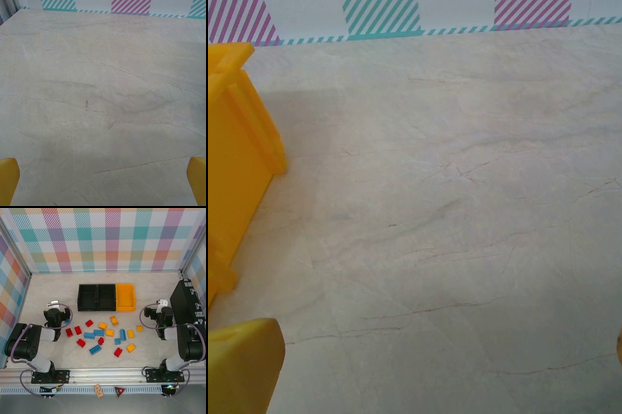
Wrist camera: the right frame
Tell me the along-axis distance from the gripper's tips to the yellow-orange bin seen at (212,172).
9.5 centimetres.
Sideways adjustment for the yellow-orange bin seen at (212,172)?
Left 12.2 centimetres.
